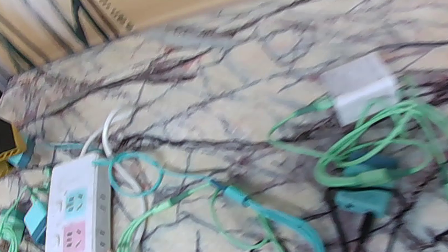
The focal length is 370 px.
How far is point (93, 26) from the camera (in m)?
0.604
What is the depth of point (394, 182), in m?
0.289
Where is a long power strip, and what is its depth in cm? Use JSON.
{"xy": [79, 242], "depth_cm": 31.8}
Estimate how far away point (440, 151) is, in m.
0.290
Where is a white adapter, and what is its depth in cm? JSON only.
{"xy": [360, 86], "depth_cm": 31.3}
